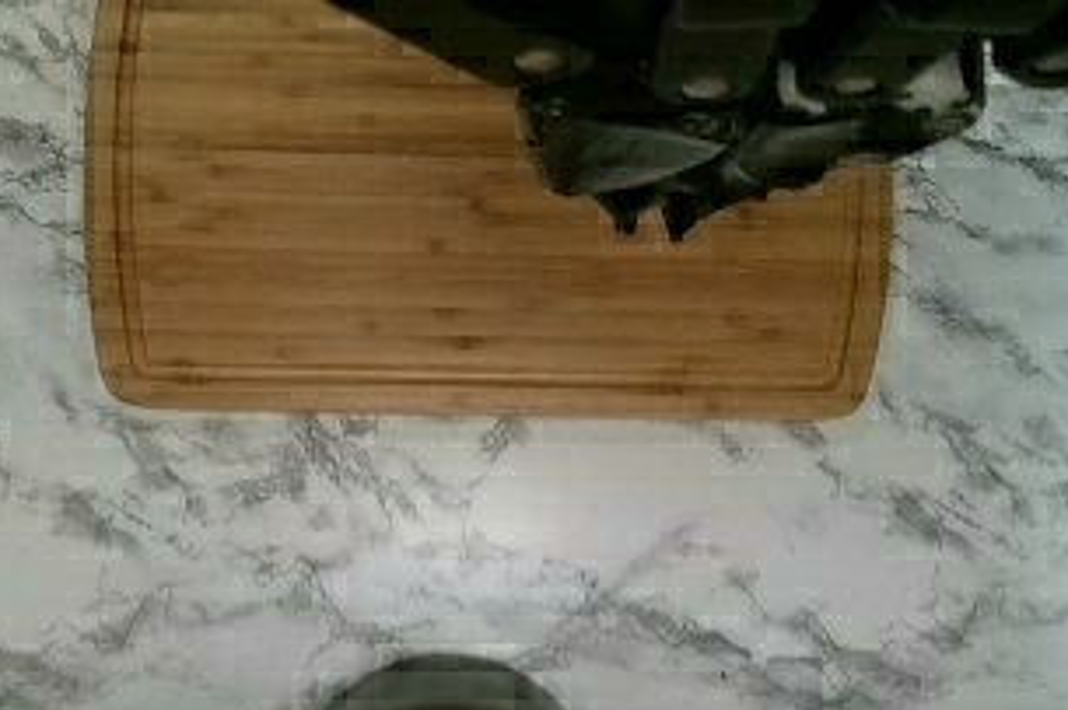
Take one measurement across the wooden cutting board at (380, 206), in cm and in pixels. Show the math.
Physical span ~ 41.8 cm
Endpoints: (87, 202), (889, 215)
Span in the image = sqrt((889 - 87)**2 + (215 - 202)**2) = 802 px
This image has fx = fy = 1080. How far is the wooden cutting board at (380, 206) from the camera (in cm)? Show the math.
Depth = focal length * physical span / span in the image = 1080 * 41.8 / 802 = 56.3 cm
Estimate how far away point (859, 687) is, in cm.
57.3
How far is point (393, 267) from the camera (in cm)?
56.2
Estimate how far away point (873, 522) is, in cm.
57.9
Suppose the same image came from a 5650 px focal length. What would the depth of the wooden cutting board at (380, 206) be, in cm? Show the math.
Depth = focal length * physical span / span in the image = 5650 * 41.8 / 802 = 294.5 cm
